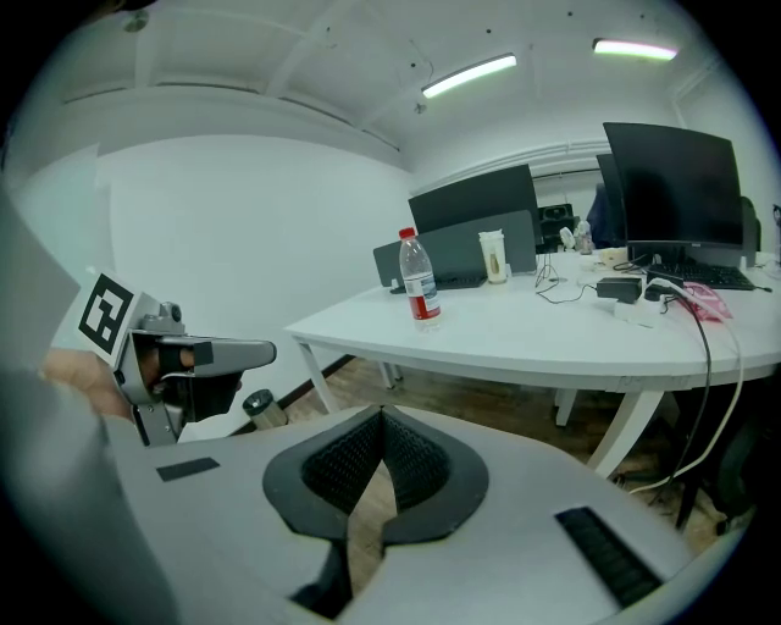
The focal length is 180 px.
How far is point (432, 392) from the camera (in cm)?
122.9
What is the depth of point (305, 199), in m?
1.571
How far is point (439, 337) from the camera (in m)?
0.381
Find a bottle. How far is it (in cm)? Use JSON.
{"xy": [413, 259], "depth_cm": 36.0}
